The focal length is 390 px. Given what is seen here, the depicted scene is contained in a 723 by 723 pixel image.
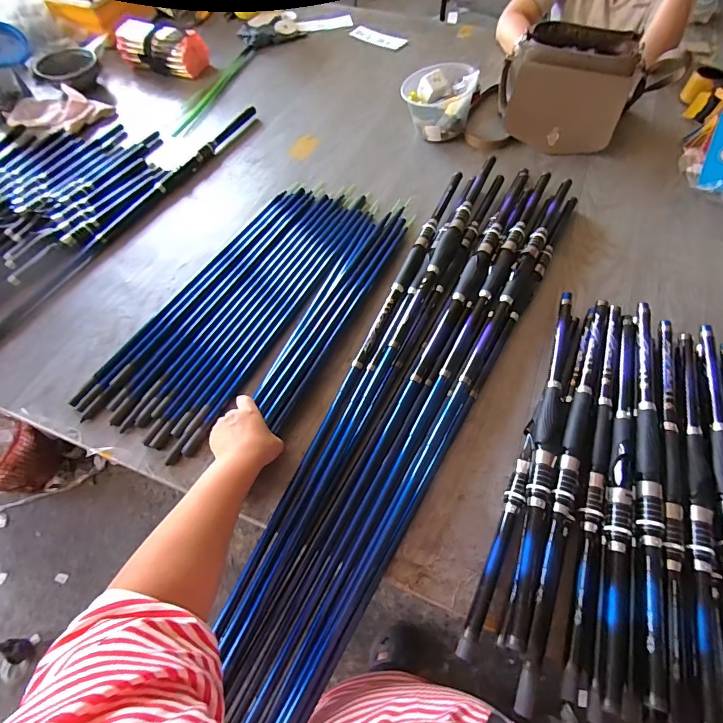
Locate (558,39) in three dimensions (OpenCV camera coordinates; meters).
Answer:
(0.433, -0.698, 0.874)

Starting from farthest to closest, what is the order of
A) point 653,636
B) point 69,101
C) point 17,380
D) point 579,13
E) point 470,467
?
point 579,13, point 69,101, point 17,380, point 470,467, point 653,636

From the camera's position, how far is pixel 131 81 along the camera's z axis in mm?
1135

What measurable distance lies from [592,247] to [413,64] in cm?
78.8

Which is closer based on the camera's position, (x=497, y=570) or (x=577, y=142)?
(x=497, y=570)

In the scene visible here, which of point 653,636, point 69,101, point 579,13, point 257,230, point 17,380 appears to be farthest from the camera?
point 579,13

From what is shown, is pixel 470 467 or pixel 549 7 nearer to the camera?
pixel 470 467

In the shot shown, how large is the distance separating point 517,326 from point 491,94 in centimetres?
66.3

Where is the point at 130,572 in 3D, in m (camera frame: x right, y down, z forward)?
(-0.193, 0.178, 0.328)

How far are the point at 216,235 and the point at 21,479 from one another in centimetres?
101.7

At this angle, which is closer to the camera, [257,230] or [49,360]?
[49,360]

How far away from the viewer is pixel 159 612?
0.29m

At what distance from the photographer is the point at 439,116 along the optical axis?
889mm

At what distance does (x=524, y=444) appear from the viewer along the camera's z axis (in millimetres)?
544

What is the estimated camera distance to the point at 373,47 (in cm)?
117.9

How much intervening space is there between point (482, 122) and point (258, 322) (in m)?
0.72

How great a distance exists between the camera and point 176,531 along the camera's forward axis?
0.37 metres

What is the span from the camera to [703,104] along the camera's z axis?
2.941 feet

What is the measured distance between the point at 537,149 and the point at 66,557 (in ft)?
5.60

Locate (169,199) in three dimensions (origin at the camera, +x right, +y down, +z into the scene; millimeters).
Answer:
(-401, -338, 863)

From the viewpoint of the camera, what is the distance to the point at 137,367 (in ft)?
2.07

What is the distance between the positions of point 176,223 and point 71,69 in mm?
613

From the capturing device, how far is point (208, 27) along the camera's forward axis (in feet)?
4.11
